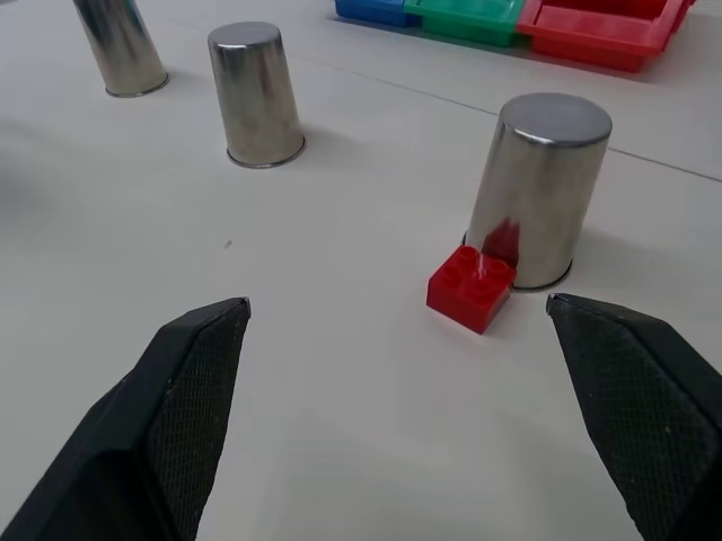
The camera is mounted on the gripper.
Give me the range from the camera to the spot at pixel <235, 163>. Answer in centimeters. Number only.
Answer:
33
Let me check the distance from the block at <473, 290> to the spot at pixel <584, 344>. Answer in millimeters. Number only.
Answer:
115
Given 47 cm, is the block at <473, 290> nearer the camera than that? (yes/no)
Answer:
Yes
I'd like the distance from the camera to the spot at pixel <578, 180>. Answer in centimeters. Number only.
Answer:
19
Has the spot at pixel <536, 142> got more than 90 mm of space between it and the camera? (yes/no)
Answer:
Yes
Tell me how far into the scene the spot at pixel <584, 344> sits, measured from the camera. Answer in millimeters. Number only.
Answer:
87
